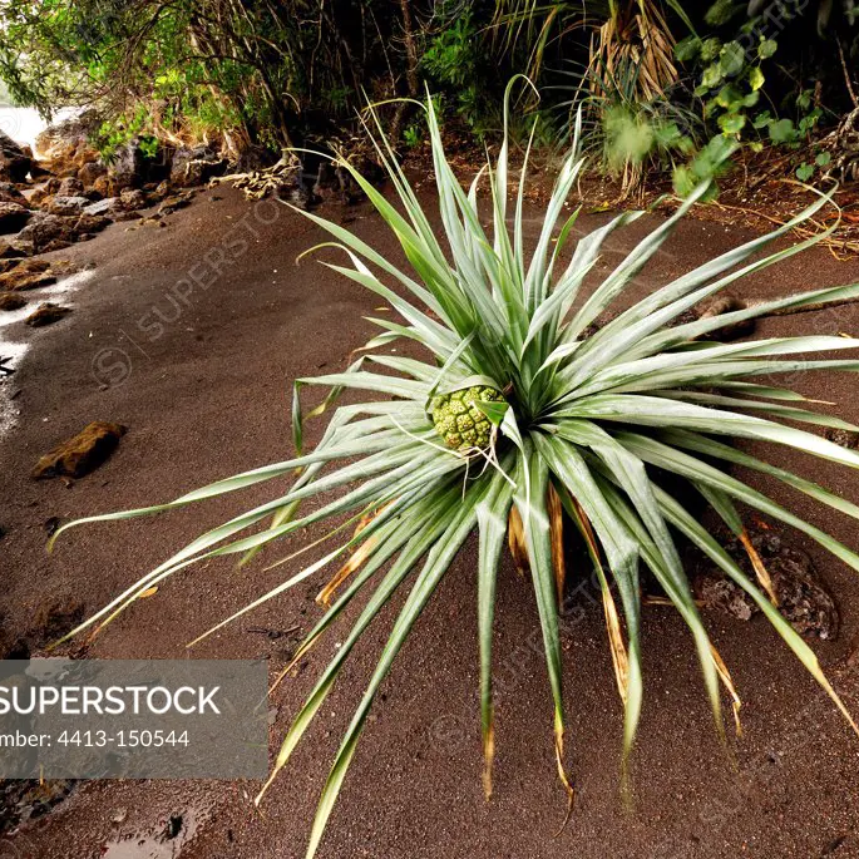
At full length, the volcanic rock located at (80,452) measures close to 0.35 meters.
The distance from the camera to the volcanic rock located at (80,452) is 2.49 meters.
